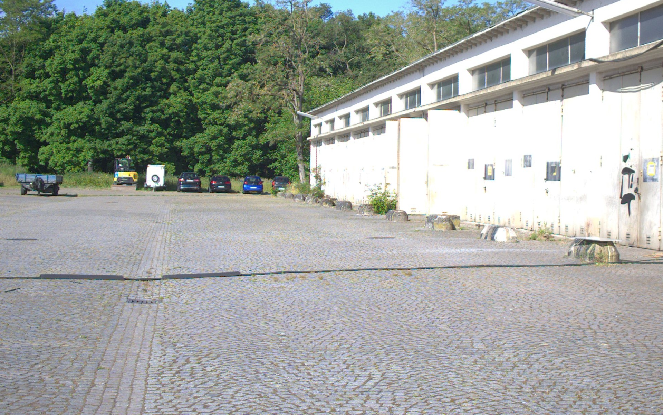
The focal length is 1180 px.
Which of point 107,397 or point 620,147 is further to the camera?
point 620,147

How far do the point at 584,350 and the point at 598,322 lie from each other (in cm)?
201

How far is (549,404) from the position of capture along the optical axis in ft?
26.4

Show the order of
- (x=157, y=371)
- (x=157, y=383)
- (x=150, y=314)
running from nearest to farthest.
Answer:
(x=157, y=383)
(x=157, y=371)
(x=150, y=314)

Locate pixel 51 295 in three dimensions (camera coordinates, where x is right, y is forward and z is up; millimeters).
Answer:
(-3533, 15048, -1158)

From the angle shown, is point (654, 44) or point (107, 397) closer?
point (107, 397)

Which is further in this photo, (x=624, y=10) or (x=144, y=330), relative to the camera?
(x=624, y=10)

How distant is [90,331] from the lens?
11.8 m

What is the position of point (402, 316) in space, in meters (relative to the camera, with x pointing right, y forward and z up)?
(0.80, 12.92, -1.23)

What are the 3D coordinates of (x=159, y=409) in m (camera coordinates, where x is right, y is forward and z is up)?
(-1.14, 7.95, -1.38)

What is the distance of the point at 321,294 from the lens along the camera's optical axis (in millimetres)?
15469

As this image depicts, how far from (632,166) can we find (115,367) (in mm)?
17217

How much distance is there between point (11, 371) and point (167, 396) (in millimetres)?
1591

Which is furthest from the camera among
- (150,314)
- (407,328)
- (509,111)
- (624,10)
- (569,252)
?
(509,111)

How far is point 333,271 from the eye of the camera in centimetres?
1884

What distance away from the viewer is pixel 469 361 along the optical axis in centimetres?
980

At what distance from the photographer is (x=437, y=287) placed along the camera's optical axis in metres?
16.2

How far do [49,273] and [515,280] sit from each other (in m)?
6.90

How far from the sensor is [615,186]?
25704 millimetres

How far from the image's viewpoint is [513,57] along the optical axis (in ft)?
110

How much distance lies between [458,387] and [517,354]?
1.77m

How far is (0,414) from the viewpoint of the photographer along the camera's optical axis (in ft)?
25.1

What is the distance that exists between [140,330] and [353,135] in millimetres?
54637
